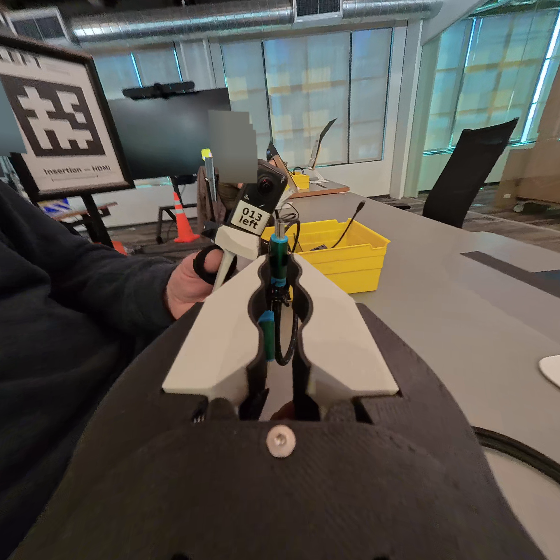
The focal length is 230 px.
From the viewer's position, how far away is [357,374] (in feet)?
0.222

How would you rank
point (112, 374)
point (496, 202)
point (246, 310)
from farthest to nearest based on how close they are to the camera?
1. point (496, 202)
2. point (112, 374)
3. point (246, 310)

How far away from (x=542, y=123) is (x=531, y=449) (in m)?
4.297

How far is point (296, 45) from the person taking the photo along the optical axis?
4029 mm

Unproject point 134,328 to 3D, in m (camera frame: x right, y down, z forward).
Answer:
(-0.195, 0.065, 0.313)

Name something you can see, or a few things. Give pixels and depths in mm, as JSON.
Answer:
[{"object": "yellow bin", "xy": [348, 260], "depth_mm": 417}]

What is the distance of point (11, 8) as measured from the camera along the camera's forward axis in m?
3.109

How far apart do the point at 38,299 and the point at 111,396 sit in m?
0.270

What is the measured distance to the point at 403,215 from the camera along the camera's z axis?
998 millimetres

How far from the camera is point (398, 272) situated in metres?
0.523

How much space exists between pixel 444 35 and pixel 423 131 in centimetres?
143.8

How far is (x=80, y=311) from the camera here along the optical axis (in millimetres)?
310

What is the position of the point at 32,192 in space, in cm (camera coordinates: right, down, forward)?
(-56.4, -19.9, 53.6)

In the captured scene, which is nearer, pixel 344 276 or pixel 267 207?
pixel 267 207

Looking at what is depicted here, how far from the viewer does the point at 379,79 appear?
170.42 inches

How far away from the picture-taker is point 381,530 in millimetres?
39

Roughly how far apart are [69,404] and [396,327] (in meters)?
0.399

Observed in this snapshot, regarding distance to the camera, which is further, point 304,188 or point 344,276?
point 304,188
